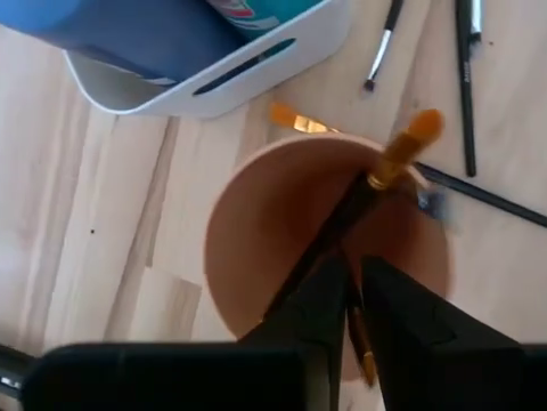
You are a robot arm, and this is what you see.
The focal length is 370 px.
Question: Where does the blue bottle located at <162, 39> sit, left or right, with respect to the gripper?
Answer: left

Question: In the approach direction, what's the distance between the fingertips and the blue bottle located at <162, 39>?
Answer: 5.4 centimeters

Question: wrist cam says up or down from the tool axis for the blue bottle located at <162, 39>?
Answer: up

